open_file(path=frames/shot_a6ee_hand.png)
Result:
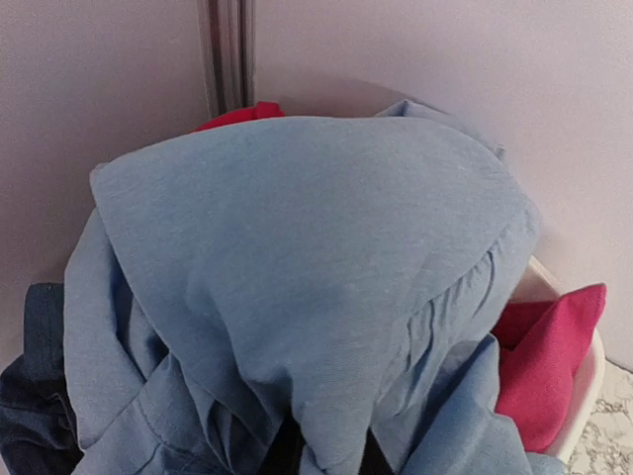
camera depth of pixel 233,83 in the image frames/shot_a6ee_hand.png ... 27.6 cm
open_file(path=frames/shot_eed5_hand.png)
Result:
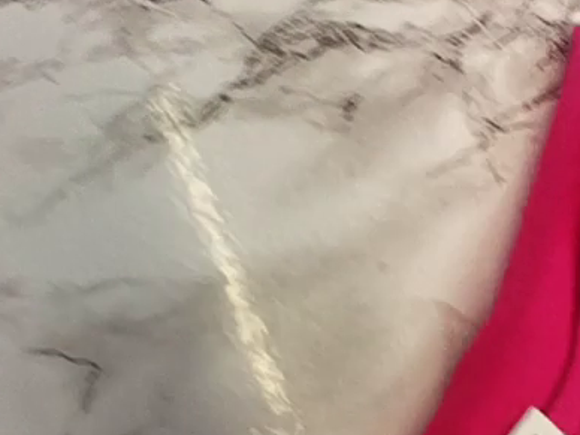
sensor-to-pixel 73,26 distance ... 10.9 cm
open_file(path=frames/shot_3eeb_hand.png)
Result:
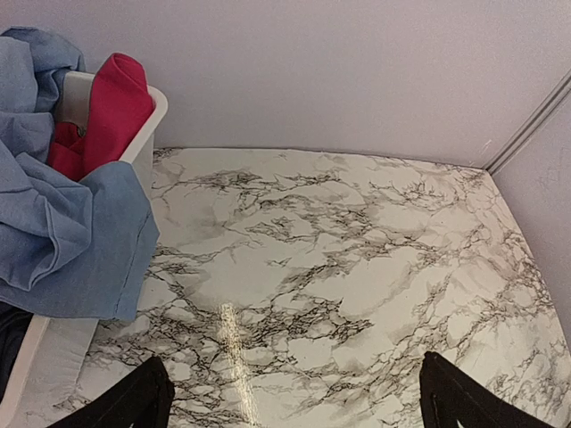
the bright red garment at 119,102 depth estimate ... 24.2 cm
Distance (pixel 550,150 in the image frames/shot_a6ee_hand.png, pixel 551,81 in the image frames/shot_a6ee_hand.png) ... 5.7 cm
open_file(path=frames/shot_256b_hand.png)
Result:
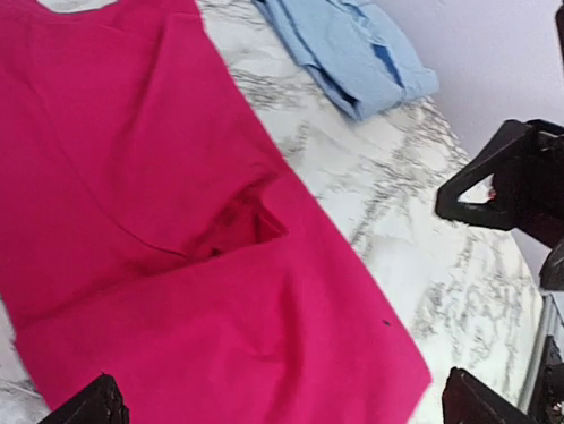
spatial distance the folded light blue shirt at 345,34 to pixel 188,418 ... 44.6 cm
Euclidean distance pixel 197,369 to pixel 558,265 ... 18.2 cm
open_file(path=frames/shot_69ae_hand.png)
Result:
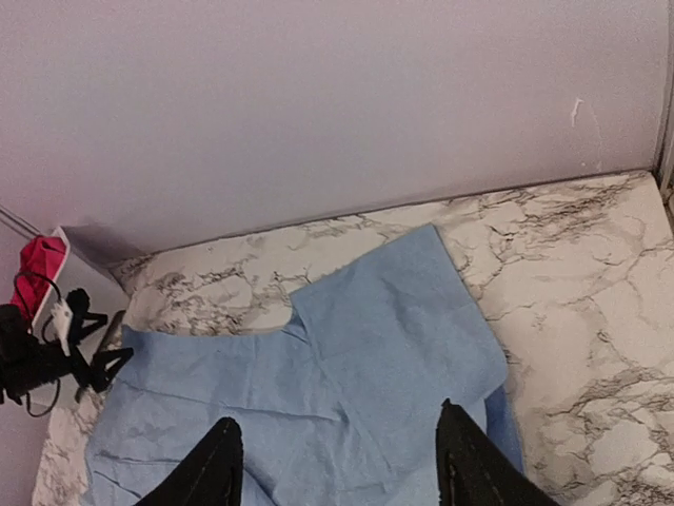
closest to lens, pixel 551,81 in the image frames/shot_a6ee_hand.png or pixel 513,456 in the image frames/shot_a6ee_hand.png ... pixel 513,456 in the image frames/shot_a6ee_hand.png
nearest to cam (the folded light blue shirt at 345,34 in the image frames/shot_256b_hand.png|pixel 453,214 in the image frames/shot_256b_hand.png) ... pixel 453,214 in the image frames/shot_256b_hand.png
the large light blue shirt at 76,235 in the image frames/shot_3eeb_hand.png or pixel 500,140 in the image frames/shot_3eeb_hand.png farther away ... pixel 500,140 in the image frames/shot_3eeb_hand.png
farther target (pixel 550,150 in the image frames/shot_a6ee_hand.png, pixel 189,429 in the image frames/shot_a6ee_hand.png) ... pixel 550,150 in the image frames/shot_a6ee_hand.png
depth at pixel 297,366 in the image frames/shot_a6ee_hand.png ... 7.7 cm
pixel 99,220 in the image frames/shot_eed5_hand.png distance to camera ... 10.3 cm
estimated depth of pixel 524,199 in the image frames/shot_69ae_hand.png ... 33.9 cm
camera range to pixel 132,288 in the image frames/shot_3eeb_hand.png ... 25.7 cm
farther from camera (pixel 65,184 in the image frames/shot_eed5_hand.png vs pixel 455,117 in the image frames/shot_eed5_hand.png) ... pixel 455,117 in the image frames/shot_eed5_hand.png
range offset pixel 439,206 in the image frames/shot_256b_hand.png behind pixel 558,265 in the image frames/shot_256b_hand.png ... 6.0 cm
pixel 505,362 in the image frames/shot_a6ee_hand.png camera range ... 20.1 cm
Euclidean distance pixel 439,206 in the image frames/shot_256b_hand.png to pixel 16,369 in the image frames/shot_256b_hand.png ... 22.9 cm
